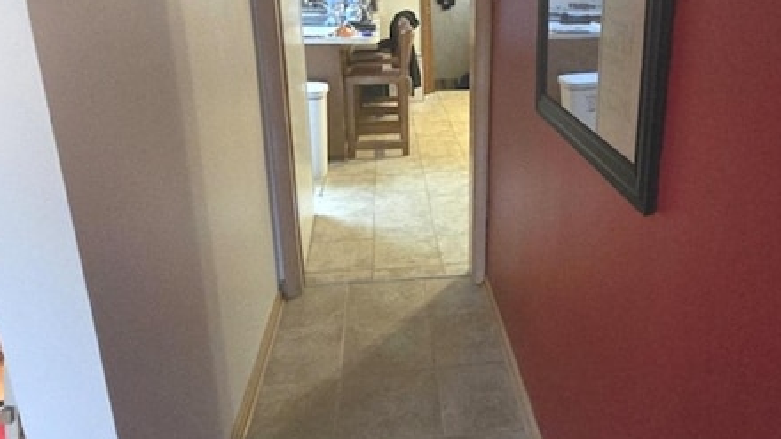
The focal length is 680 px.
### Tell me the distance from the viewpoint to the white trash can @ (318, 127). (Unit: m)
4.27

### Along whichever side is longest, how long is the white trash can @ (318, 127), in m?
0.61

